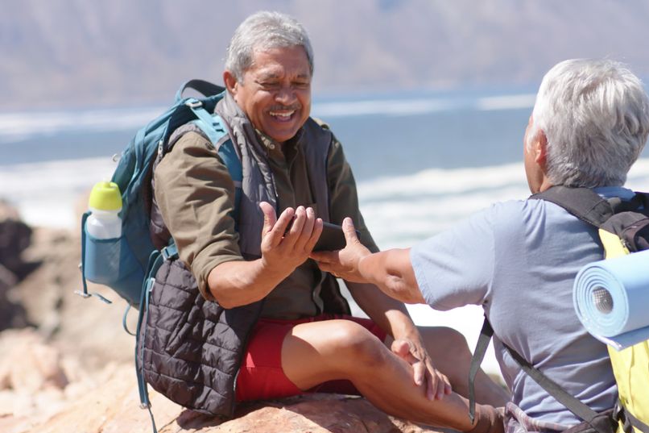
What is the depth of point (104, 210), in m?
3.22
